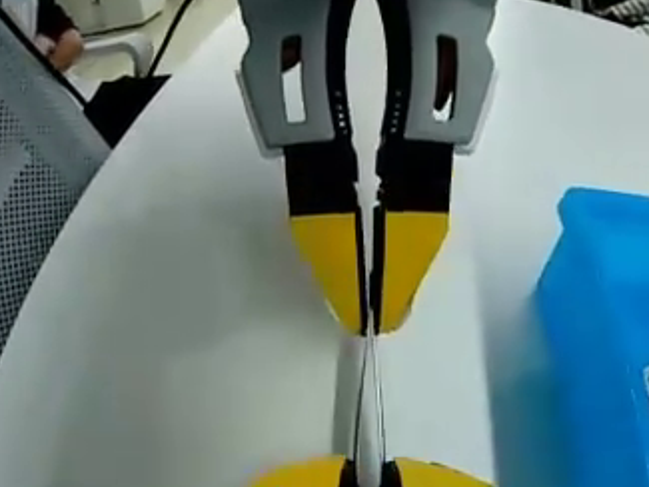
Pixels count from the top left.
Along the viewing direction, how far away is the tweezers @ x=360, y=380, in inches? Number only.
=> 5.8
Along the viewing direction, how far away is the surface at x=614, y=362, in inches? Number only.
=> 3.9
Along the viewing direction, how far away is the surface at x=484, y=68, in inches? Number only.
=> 4.5
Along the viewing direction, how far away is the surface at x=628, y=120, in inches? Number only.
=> 11.2
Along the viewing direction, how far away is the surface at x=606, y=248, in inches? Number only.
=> 5.9
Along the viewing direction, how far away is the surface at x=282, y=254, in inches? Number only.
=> 7.5
